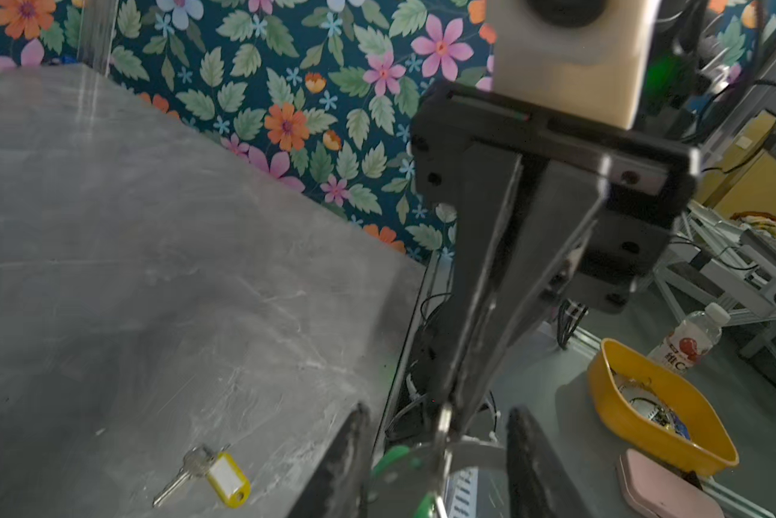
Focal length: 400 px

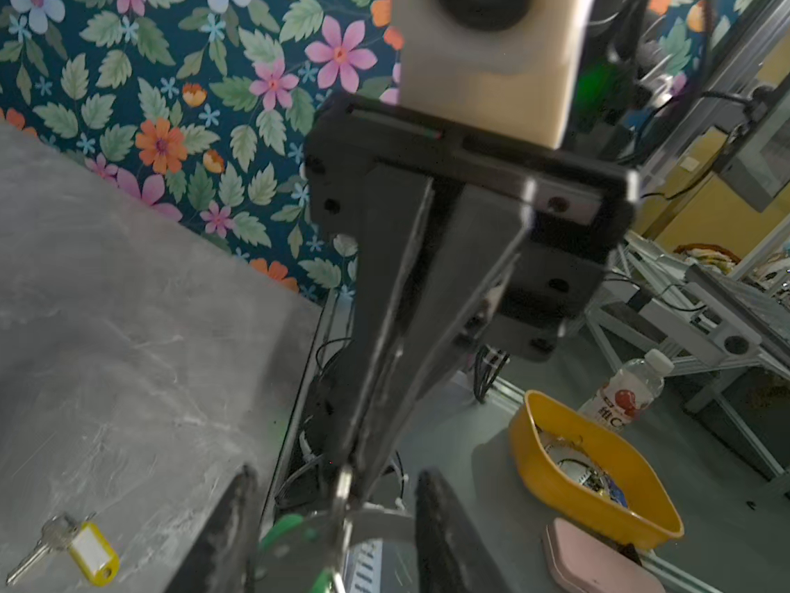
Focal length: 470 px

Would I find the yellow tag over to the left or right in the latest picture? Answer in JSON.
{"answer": "left"}
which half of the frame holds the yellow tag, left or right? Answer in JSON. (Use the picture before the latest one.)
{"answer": "left"}
